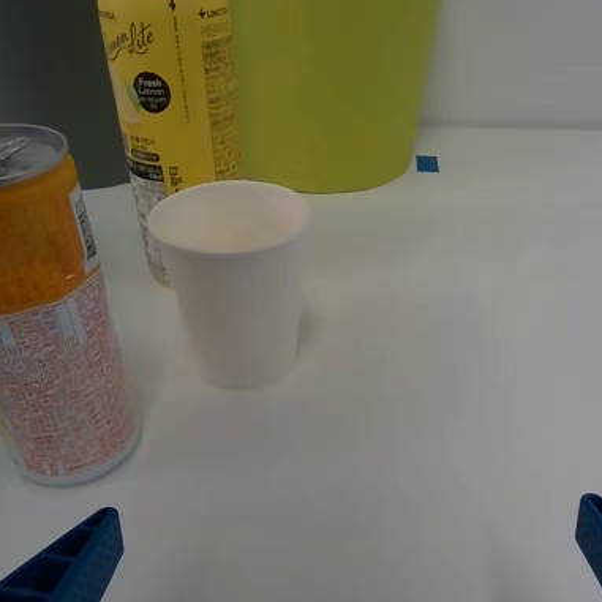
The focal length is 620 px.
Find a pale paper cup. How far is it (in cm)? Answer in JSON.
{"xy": [234, 269], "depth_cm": 25.1}
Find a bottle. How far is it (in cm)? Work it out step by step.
Pixel: (166, 33)
Edges: (111, 78), (231, 57)
Apparent span = √((231 − 111)² + (78 − 57)²) = 122 px
Actual span ≈ 6.0 cm
Distance from the camera = focal length × actual span ÷ apparent span = 620 × 6.0 ÷ 122 = 30.5 cm
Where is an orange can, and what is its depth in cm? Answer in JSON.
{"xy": [48, 361], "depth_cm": 21.6}
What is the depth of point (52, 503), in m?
0.249
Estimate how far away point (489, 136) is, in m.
0.605
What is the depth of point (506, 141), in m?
0.594
